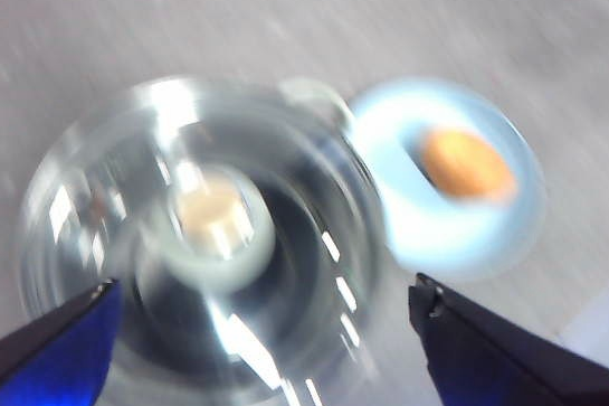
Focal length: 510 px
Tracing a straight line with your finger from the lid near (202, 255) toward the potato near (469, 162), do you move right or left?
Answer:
right
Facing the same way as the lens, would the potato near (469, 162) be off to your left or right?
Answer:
right
